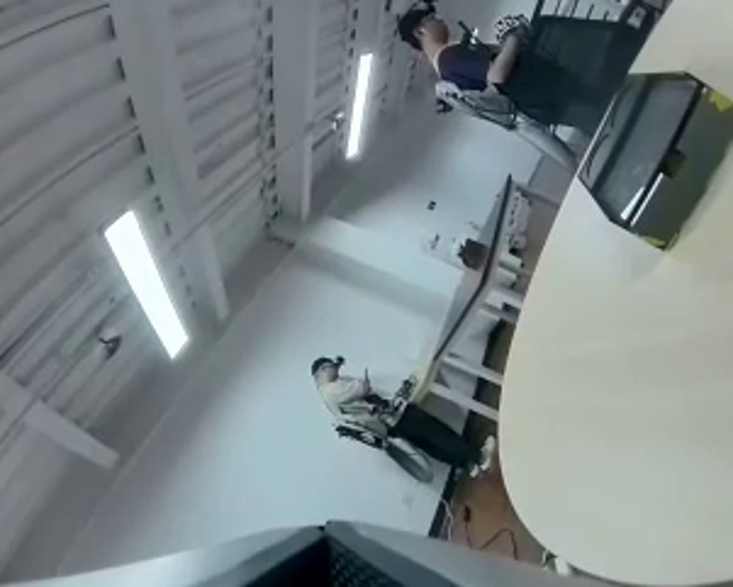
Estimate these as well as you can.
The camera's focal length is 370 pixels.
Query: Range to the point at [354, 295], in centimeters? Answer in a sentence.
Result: The point at [354, 295] appears at a camera distance of 398 centimeters.
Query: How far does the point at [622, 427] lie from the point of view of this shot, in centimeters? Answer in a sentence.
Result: In this image, the depth of the point at [622, 427] is roughly 34 centimeters.
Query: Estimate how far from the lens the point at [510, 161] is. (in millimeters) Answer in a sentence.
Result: From where the picture was taken, the point at [510, 161] is about 5163 millimeters away.
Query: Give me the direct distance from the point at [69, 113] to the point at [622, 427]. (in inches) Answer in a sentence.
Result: From the point at [69, 113] to the point at [622, 427] it is 95 inches.
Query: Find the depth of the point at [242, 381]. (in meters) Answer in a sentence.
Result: The camera is separated from the point at [242, 381] by 3.12 meters.
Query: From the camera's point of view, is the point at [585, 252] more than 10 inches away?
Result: yes
